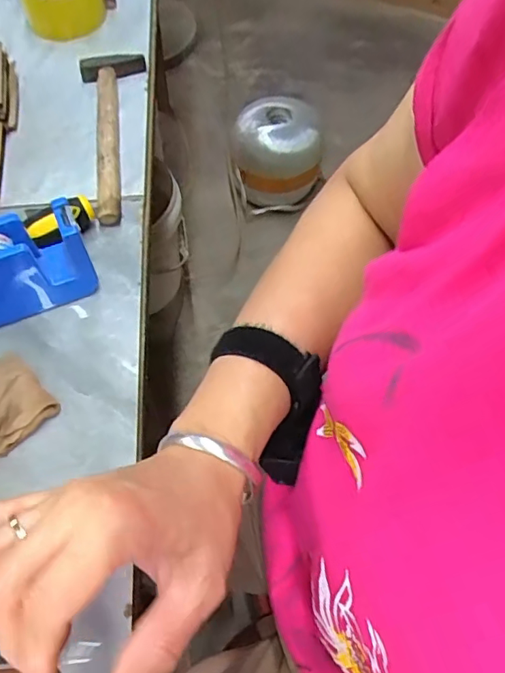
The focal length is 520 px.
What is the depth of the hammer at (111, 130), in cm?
56.2
